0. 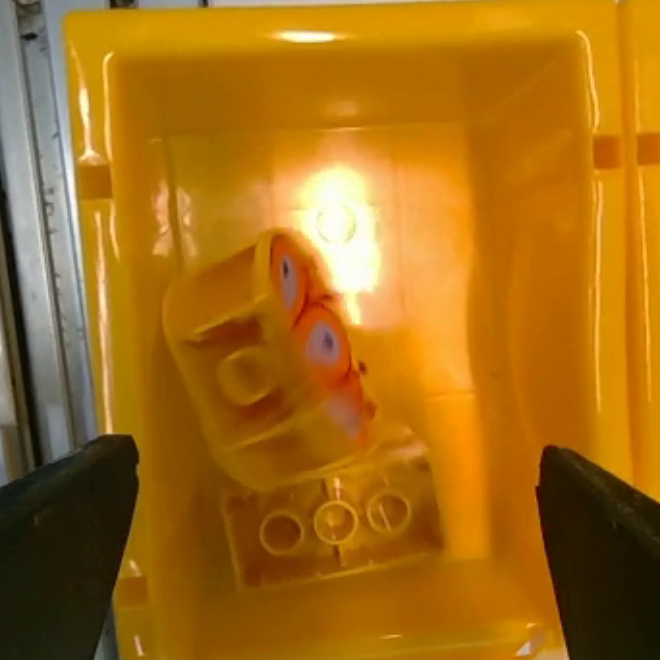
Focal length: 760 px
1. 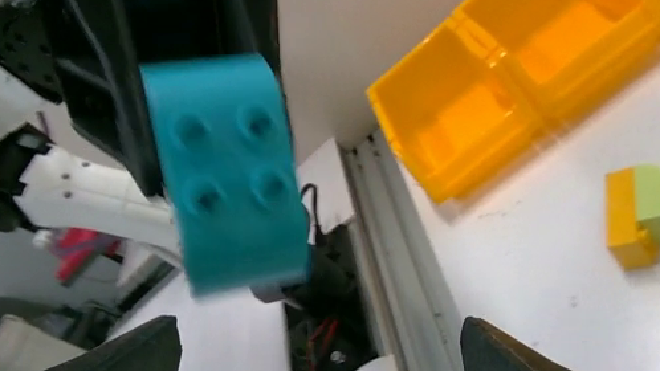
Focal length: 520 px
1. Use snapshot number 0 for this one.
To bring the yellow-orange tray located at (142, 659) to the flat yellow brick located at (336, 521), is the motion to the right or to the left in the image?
Right
